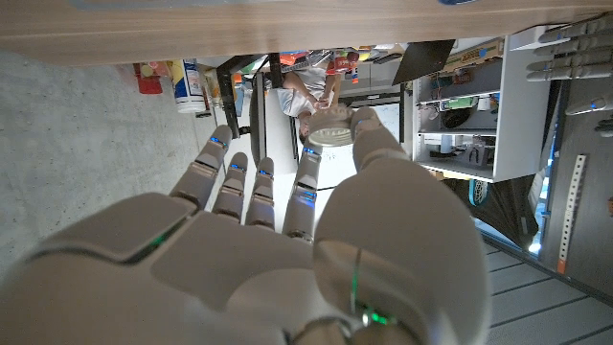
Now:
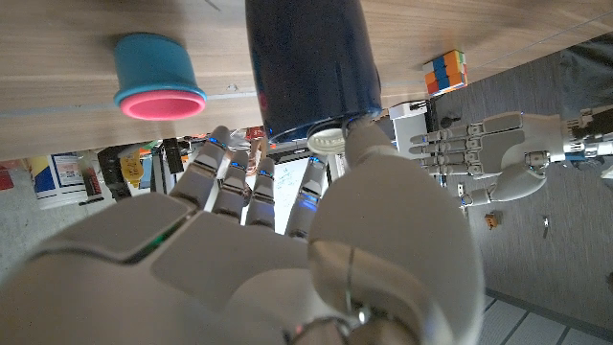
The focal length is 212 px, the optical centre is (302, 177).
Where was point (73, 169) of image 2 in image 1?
[197, 82]
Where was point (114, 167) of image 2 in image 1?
[227, 81]
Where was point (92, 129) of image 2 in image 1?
[234, 30]
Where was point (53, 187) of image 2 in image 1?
[186, 94]
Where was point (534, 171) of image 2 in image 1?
out of view
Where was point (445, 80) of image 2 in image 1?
out of view
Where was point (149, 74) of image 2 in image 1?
out of view
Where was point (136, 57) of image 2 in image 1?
out of view
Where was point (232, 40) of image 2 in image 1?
out of view
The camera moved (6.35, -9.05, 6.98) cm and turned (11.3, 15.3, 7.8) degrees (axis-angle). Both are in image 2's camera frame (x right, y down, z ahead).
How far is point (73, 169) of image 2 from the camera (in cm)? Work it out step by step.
In image 1: (197, 82)
Lens distortion: small, but non-square pixels can throw off triangulation
Depth ≈ 66.3 cm
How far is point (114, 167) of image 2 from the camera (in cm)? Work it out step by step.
In image 1: (227, 81)
Lens distortion: small, but non-square pixels can throw off triangulation
Depth ≈ 63.6 cm
